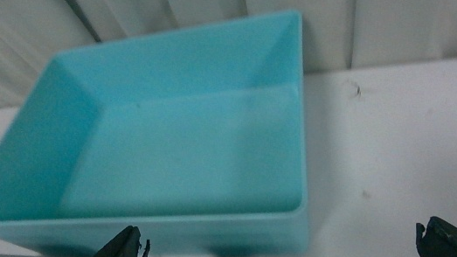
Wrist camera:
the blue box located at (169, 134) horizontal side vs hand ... Left
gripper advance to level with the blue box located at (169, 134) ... 326 mm
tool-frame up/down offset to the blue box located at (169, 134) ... 138 mm down
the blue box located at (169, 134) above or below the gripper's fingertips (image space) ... Above
